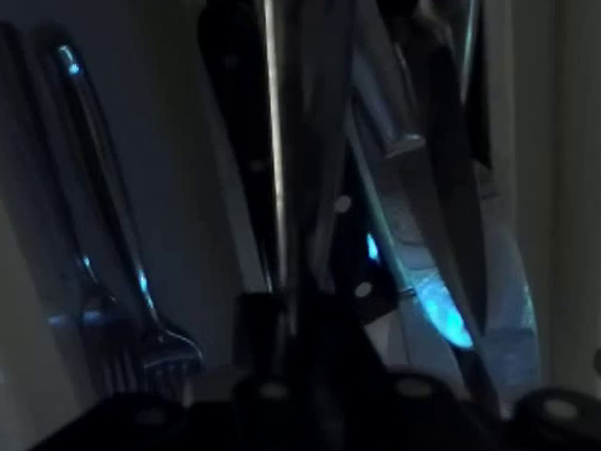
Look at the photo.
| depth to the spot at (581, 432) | 4.9 inches |
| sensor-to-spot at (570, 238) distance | 12.8 inches |
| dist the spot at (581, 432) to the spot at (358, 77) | 6.2 inches |
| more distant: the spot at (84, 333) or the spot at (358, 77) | the spot at (84, 333) |
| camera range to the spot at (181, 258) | 12.9 inches |
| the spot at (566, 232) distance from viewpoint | 12.9 inches |
